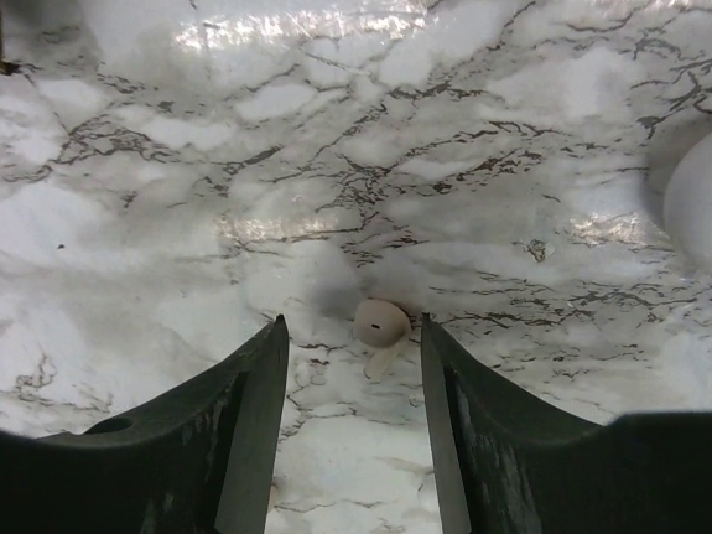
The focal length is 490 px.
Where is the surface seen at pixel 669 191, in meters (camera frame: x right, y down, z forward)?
(0.076, -0.018, 0.114)

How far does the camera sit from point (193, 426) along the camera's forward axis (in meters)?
0.075

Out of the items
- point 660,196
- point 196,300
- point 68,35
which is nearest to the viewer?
point 660,196

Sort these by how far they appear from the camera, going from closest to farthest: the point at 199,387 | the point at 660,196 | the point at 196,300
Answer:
the point at 199,387, the point at 660,196, the point at 196,300

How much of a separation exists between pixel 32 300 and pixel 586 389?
209 millimetres

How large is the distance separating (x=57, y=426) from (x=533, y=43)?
0.248 metres

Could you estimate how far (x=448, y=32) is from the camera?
0.121 m

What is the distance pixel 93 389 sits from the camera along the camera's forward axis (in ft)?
0.689

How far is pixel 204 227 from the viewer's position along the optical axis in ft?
0.533

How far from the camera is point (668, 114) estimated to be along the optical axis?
11.7 cm

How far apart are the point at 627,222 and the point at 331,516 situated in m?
0.167

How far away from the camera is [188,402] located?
0.291 ft

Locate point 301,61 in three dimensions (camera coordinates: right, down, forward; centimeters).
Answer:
(-1.5, -5.6, 13.3)

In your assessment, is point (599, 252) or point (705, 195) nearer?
point (705, 195)

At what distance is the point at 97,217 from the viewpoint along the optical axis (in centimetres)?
17.1

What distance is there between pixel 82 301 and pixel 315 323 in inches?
3.71

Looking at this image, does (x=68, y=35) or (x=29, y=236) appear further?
(x=29, y=236)

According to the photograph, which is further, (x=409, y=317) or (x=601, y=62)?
(x=409, y=317)

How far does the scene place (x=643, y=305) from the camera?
138 mm

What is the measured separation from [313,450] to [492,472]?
0.144 metres

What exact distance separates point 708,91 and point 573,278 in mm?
57

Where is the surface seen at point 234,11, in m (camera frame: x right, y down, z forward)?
(-0.033, -0.069, 0.132)

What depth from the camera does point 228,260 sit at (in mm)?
166
